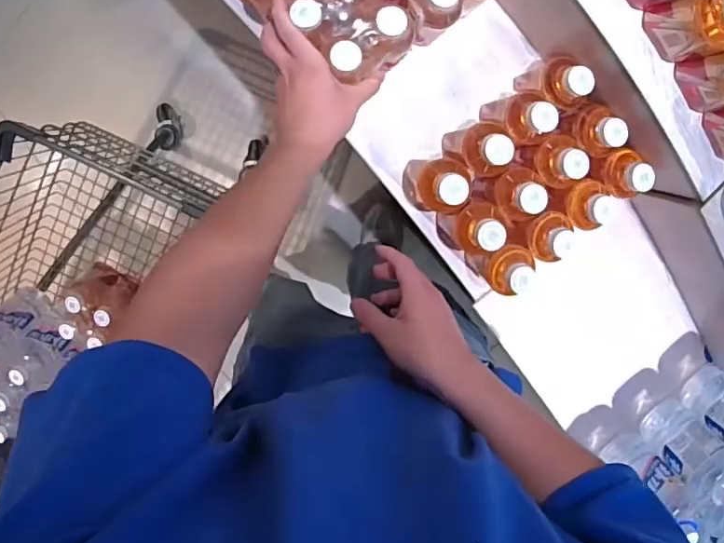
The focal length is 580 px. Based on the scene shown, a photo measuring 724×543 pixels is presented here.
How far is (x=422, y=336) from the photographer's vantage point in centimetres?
50.9

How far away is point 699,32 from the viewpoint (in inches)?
15.46

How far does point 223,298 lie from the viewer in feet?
1.371

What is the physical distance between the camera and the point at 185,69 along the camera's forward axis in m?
1.356

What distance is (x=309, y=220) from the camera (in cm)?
146.0

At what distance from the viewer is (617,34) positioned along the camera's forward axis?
0.472 meters

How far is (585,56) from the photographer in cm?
54.3

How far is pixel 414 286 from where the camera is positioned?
1.777 feet

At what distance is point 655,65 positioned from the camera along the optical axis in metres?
0.476
